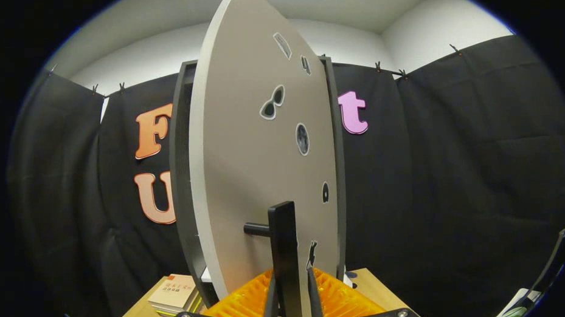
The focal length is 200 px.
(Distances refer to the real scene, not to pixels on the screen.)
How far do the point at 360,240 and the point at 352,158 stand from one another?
0.507 meters

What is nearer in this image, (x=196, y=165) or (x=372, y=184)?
(x=196, y=165)

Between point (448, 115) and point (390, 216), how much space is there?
72.9 cm

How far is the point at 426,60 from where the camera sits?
0.876 metres

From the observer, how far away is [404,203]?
94.9cm

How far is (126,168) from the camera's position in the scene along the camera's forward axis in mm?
774

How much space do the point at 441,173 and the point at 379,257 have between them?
0.644 m

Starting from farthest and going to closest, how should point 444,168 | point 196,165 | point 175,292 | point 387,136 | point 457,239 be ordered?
point 387,136
point 444,168
point 457,239
point 175,292
point 196,165

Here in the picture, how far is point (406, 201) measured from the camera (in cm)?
95.0

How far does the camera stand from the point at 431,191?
2.834 feet

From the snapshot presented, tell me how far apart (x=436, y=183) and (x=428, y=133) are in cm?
32.3

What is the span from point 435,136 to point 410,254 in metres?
0.825

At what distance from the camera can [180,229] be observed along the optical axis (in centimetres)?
35.7

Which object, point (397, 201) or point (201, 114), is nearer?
point (201, 114)

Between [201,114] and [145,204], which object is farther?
[145,204]

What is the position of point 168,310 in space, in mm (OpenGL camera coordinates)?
(-395, -541, -379)

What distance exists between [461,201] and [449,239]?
0.245 meters

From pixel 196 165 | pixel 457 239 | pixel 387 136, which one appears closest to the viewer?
pixel 196 165

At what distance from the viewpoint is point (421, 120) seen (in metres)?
0.956

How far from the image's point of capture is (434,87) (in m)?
0.821

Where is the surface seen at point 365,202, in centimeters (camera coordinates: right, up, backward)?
(43.3, -25.4, -95.3)

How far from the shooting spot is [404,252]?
896mm

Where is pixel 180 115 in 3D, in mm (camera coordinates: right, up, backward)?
(-220, 116, -389)
